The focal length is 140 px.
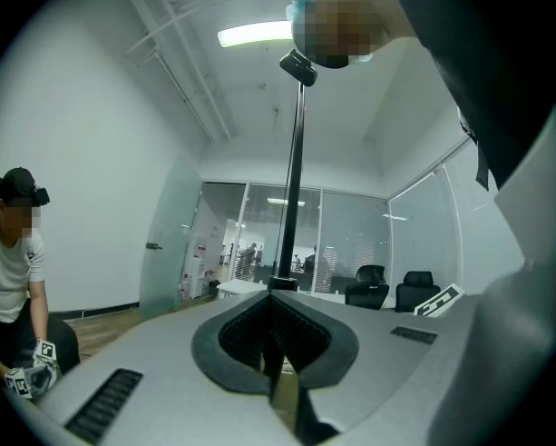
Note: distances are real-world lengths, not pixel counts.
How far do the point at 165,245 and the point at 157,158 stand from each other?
4.217 ft

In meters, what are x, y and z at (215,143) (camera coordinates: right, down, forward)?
(-1.343, -1.721, 2.557)

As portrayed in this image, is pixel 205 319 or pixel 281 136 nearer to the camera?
pixel 205 319

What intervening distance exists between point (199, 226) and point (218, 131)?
200.0cm

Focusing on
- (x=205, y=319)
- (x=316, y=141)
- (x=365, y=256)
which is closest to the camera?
(x=205, y=319)

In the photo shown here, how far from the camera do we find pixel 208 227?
7.869 ft

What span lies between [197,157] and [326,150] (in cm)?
246.5

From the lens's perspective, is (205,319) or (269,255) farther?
(269,255)

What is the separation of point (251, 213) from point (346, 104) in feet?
7.931

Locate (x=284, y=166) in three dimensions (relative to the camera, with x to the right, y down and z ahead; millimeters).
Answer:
(114, -980, 2276)

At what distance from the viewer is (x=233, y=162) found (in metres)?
2.390

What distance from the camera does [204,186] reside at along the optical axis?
8.186ft

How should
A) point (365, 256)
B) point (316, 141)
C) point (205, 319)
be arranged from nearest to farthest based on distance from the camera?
point (205, 319) → point (365, 256) → point (316, 141)

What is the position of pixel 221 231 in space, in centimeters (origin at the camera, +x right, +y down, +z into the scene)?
(-104.5, 15.3, 242.0)

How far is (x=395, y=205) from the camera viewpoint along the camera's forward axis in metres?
1.907

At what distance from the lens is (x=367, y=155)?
2.271 meters

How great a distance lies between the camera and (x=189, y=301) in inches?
80.20

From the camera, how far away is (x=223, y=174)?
2.338m

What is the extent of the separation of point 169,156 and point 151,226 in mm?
1075

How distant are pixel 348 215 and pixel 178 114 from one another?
3222 millimetres

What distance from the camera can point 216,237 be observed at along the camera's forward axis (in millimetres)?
2410

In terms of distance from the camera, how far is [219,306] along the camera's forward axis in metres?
0.079

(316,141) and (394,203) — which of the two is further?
(316,141)
